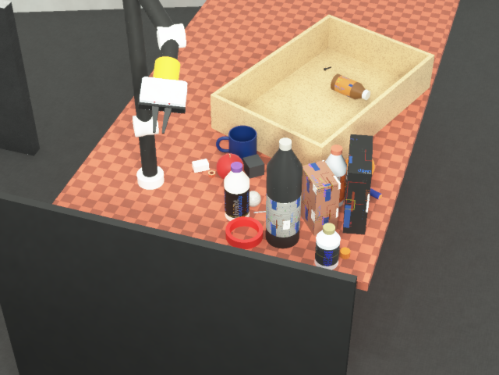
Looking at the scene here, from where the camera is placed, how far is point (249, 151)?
2524 mm

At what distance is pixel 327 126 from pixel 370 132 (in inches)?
5.31

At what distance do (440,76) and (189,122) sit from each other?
1.928 meters

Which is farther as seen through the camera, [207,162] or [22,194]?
[22,194]

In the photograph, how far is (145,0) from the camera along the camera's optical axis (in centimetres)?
211.9

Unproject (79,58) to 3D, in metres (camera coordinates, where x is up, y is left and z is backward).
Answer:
(0.630, 0.837, -4.381)

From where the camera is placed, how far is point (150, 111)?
2332 millimetres

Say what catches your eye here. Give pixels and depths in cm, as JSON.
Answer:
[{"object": "box", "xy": [319, 196], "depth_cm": 223.7}]

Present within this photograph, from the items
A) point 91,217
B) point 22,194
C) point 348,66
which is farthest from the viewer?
point 22,194

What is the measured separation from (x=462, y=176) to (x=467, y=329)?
0.833 meters

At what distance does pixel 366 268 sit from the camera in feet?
7.327

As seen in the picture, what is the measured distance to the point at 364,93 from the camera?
9.011ft

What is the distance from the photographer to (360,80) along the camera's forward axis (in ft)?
9.417

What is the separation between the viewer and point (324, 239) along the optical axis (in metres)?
2.174

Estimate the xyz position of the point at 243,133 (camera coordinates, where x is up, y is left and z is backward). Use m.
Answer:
(0.156, 0.017, -2.570)

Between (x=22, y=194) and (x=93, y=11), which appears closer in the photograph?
(x=22, y=194)

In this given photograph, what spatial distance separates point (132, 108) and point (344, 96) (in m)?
0.663

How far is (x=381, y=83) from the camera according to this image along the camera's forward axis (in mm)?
2856
